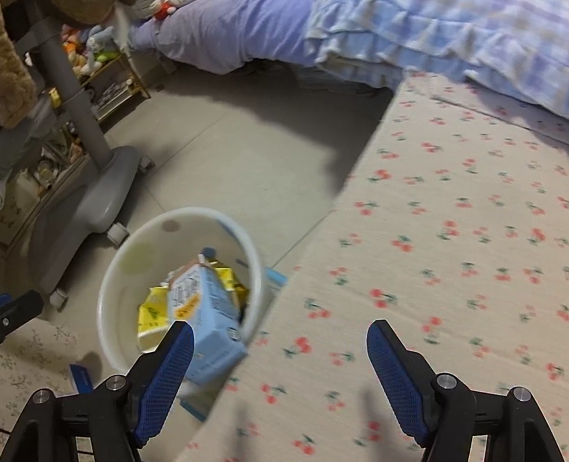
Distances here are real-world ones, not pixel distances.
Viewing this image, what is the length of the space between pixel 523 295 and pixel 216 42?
38.24 inches

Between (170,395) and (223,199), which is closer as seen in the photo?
(170,395)

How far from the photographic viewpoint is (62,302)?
692mm

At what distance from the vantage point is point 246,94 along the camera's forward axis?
995 mm

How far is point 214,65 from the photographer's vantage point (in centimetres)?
89.7

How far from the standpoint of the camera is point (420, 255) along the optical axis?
0.631 feet

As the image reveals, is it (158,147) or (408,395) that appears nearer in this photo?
(408,395)

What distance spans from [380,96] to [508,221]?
745 mm

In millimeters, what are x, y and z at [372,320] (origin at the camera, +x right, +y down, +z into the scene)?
(59, 59, 178)

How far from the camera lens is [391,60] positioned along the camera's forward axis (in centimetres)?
33.0

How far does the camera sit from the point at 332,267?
0.21 metres

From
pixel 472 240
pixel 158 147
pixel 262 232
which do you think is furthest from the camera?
pixel 158 147

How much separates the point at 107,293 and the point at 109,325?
35mm

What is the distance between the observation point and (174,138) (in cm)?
97.5

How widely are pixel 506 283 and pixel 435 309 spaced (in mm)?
64

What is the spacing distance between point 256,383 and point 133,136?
128.3 centimetres

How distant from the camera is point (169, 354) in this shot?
0.279ft

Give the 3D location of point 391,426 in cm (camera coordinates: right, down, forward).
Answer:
(6.7, 11.9, 13.7)

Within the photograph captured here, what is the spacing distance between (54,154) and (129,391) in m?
1.61

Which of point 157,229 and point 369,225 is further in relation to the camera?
point 157,229

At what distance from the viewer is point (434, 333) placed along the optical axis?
161mm

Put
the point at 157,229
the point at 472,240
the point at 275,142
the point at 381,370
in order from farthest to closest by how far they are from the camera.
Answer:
the point at 275,142
the point at 157,229
the point at 472,240
the point at 381,370

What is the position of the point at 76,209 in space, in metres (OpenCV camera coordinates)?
(-0.677, -0.085, 0.753)
